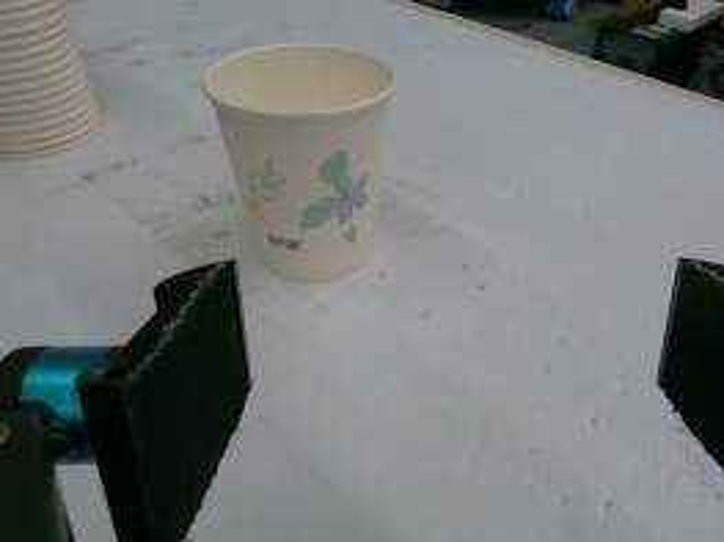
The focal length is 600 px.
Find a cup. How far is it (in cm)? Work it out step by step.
Pixel: (298, 94)
Opposite edges: (298, 45), (298, 279)
Span in the image = 279 − 45 = 234 px
Actual span ≈ 9.9 cm
Distance from the camera = focal length × actual span ÷ span in the image = 600 × 9.9 ÷ 234 = 25.4 cm
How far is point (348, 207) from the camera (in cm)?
24.0
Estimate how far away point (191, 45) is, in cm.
47.9
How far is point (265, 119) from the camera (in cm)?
20.5
